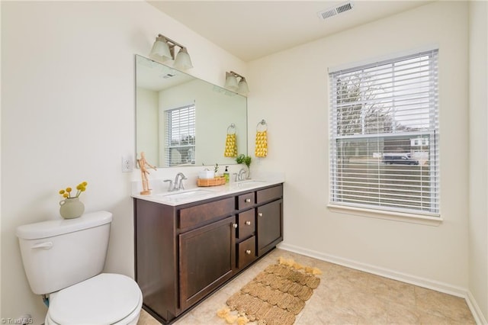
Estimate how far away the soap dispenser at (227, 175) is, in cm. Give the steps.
Edges: (226, 165), (226, 182)
True span ≈ 20.0 cm
Span in the image = 182 - 165 = 17 px
Focal length ≈ 230 px
Distance = focal length · true span / span in the image = 230 · 20.0 / 17 = 270.6 cm
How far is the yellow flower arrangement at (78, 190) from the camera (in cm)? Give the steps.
Edges: (59, 194), (87, 183)
True span ≈ 20.1 cm
Span in the image = √((87 - 59)² + (194 - 183)²) = 30 px
Distance = focal length · true span / span in the image = 230 · 20.1 / 30 = 154.1 cm
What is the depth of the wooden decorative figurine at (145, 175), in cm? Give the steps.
Edges: (143, 152), (147, 194)
True span ≈ 35.4 cm
Span in the image = √((147 - 143)² + (194 - 152)²) = 42 px
Distance = focal length · true span / span in the image = 230 · 35.4 / 42 = 193.9 cm
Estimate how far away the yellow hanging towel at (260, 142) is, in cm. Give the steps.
Edges: (261, 131), (261, 157)
True span ≈ 34.4 cm
Span in the image = 157 - 131 = 26 px
Distance = focal length · true span / span in the image = 230 · 34.4 / 26 = 304.3 cm
